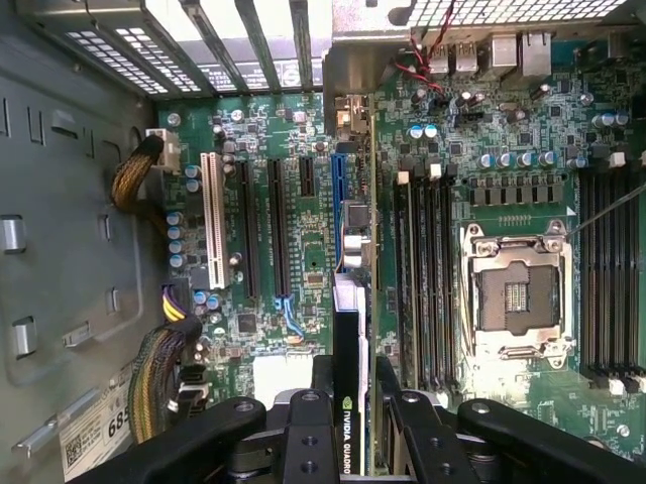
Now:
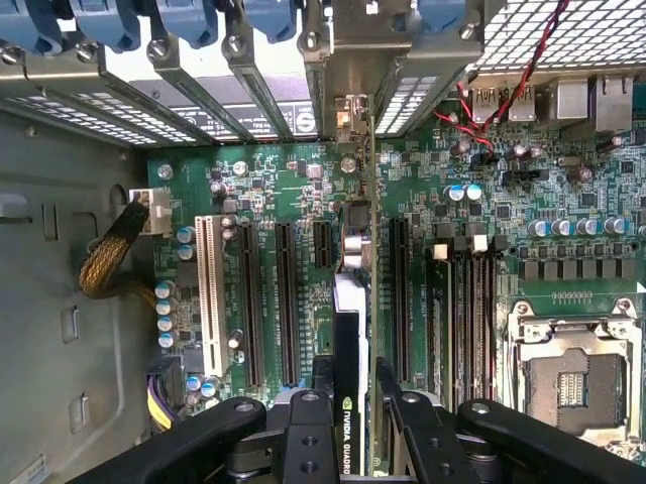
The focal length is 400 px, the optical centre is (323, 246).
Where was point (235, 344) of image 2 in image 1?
[235, 261]
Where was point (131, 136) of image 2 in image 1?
[148, 83]
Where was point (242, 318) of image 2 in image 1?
[241, 241]
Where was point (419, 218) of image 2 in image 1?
[387, 155]
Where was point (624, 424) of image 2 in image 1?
[559, 323]
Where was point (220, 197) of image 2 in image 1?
[221, 139]
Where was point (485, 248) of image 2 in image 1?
[439, 175]
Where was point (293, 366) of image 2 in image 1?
[284, 281]
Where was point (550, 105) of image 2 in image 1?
[488, 57]
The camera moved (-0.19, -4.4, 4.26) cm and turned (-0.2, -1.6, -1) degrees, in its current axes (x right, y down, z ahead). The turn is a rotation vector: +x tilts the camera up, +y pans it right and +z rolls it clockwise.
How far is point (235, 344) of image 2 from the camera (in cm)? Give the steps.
In image 1: (235, 261)
Lens distortion: small
Corrected for the turn = (235, 261) rotated by (0.2, 1.6, 1) degrees = (246, 258)
Parallax in y = 258 − 344 = -86 px
Pixels from centre = 258 − 246 = 12 px
Depth = (focal length × move down − pixels from centre × move ahead) ÷ parallax = (400 × (-4.4) − 12 × 4.26) ÷ (-86) = (-1760 − 51.12) ÷ (-86) = -1811.12 ÷ (-86) = 21.1 cm
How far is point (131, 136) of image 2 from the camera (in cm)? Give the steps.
In image 1: (148, 83)
Lens distortion: small
Corrected for the turn = (148, 83) rotated by (0.2, 1.6, 1) degrees = (164, 80)
Parallax in y = 80 − 136 = -56 px
Pixels from centre = 80 − 246 = -166 px
Depth = (focal length × move down − pixels from centre × move ahead) ÷ parallax = (400 × (-4.4) − (-166) × 4.26) ÷ (-56) = (-1760 − (-707.16)) ÷ (-56) = -1052.84 ÷ (-56) = 18.8 cm
